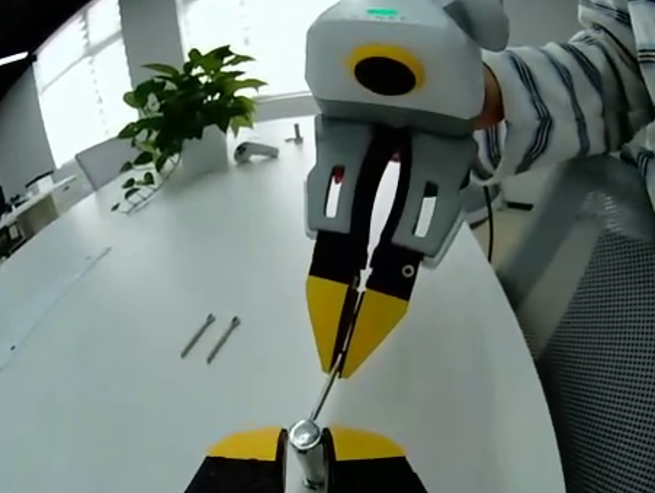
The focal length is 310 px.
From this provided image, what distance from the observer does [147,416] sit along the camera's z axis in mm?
170

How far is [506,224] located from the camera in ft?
5.30

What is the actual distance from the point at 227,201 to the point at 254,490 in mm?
526

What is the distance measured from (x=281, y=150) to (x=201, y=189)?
12.48 inches

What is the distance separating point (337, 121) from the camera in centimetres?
14.7

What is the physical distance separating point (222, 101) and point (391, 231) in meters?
0.75

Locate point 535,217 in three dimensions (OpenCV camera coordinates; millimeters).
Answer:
(203, -36, 251)

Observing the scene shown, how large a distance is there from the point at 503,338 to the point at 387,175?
416mm

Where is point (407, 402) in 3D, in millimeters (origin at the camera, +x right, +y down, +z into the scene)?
(54, 98, 176)

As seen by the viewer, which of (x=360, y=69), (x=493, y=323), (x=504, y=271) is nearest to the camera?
(x=360, y=69)

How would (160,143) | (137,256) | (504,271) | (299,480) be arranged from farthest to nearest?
(160,143), (137,256), (504,271), (299,480)

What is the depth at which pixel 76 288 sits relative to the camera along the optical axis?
0.34 m

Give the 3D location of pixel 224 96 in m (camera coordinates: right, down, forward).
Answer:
(-0.255, -0.401, 0.707)

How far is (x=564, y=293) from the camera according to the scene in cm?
22.7

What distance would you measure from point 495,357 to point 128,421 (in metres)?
0.28

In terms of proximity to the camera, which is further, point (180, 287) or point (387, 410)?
point (180, 287)

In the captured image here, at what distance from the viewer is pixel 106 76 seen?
84.76 inches

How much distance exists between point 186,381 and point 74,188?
314.2 cm

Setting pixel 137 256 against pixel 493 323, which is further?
pixel 137 256

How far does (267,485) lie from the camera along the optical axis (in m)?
0.06

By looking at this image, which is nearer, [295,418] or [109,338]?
[295,418]

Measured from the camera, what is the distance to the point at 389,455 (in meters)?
0.07

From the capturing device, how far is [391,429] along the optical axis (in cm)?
16.0
